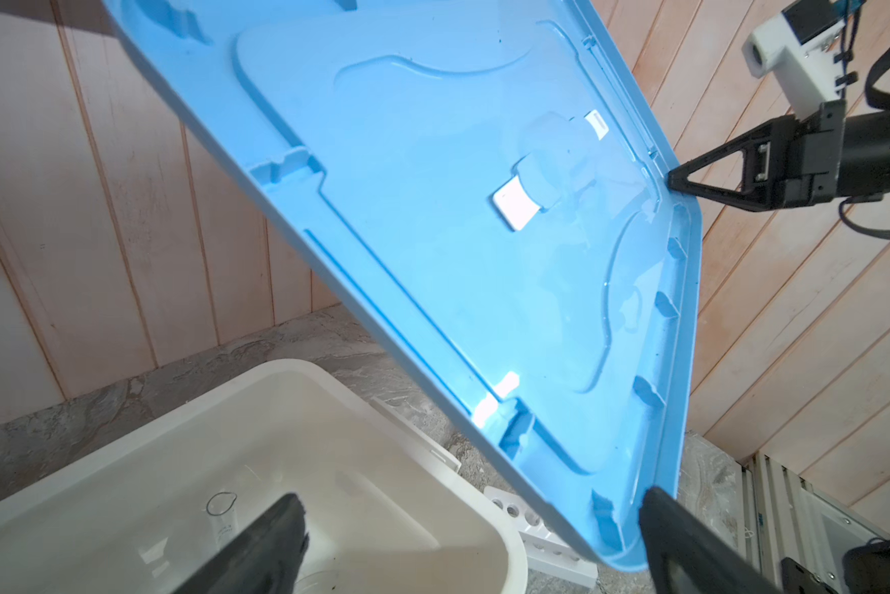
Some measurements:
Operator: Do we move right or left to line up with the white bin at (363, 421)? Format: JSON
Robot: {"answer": "left"}
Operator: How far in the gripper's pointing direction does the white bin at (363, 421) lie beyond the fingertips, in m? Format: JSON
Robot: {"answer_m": 0.136}
